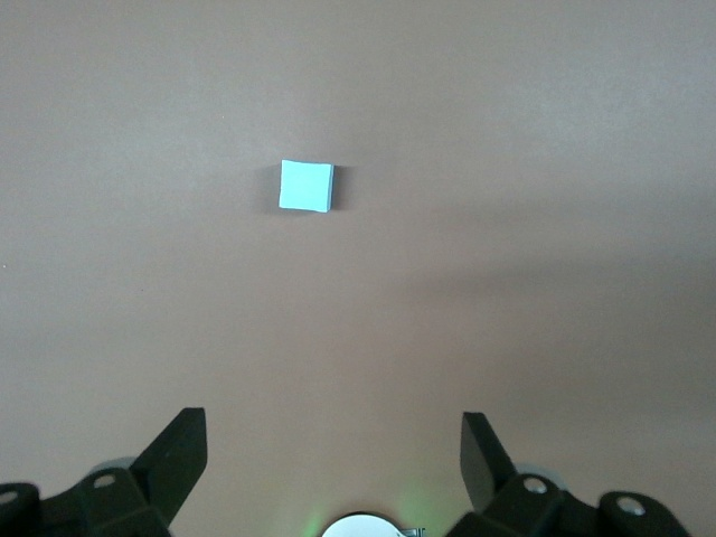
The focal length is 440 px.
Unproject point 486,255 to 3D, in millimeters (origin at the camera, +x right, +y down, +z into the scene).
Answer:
(176, -25, 613)

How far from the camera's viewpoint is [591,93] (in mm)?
567

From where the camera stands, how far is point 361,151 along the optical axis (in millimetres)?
582

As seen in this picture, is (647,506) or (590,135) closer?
(647,506)

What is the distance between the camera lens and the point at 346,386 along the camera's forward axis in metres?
0.66

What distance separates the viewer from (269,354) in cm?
64.4

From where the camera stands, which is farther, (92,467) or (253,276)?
(92,467)

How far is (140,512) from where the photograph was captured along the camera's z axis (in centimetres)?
8.9

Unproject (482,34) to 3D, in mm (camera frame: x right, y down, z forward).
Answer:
(155, -306, 550)

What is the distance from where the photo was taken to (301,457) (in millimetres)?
681

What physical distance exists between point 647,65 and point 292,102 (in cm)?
46.5

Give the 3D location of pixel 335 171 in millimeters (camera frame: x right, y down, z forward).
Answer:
(-36, -138, 588)

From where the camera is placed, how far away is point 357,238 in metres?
0.61

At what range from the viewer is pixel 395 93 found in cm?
56.6

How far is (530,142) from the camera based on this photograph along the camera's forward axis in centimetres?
58.0

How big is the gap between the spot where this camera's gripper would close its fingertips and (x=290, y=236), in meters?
0.47

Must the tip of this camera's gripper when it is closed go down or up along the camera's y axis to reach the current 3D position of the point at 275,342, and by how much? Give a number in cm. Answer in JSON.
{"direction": "down", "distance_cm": 4.0}

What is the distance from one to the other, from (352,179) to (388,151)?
0.199 feet

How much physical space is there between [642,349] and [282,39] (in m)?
0.67

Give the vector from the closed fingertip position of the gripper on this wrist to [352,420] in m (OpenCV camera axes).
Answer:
(-0.003, 0.164, 0.504)

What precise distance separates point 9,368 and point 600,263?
88.5 centimetres

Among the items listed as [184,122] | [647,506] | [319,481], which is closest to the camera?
[647,506]

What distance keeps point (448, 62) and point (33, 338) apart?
70.8 centimetres

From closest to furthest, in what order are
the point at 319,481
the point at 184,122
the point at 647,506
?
1. the point at 647,506
2. the point at 184,122
3. the point at 319,481

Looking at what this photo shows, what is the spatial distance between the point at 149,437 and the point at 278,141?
49.6cm

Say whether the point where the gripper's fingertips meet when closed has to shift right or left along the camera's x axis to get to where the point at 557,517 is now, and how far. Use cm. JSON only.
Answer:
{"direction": "right", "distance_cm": 5.5}

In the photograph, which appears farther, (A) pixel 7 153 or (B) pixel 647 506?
(A) pixel 7 153
